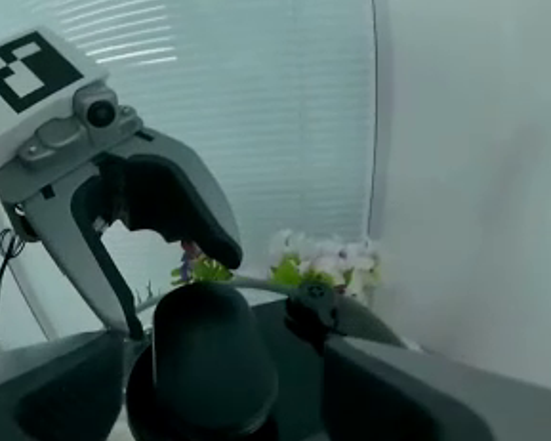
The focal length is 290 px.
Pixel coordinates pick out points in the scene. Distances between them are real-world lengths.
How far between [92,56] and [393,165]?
2.155ft

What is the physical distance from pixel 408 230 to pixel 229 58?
1.725 ft

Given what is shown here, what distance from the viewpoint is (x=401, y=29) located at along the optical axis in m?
0.47

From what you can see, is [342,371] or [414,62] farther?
[414,62]

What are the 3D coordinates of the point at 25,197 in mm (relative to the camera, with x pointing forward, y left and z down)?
(111, 125, -10)

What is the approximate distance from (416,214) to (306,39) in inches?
17.05

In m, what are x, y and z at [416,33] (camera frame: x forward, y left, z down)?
(0.469, -0.278, -0.341)

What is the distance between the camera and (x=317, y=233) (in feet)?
2.16

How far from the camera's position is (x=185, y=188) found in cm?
16.3

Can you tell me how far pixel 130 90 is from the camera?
0.49m

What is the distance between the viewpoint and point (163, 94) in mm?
501

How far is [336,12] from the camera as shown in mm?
458

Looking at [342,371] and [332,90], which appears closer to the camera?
[342,371]

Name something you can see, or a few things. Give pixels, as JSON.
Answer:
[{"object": "knob", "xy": [206, 357]}]

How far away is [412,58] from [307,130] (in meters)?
0.25

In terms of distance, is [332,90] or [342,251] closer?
[342,251]

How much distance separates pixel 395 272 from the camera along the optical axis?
2.282 ft

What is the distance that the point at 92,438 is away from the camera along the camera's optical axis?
0.06 metres
